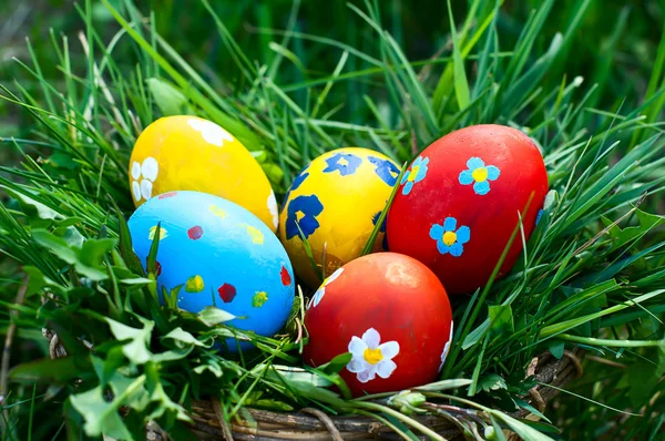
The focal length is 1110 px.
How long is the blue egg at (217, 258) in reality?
Roughly 0.056 m
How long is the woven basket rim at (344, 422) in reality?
Roughly 0.152 m
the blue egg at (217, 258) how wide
Roughly 0.036 m
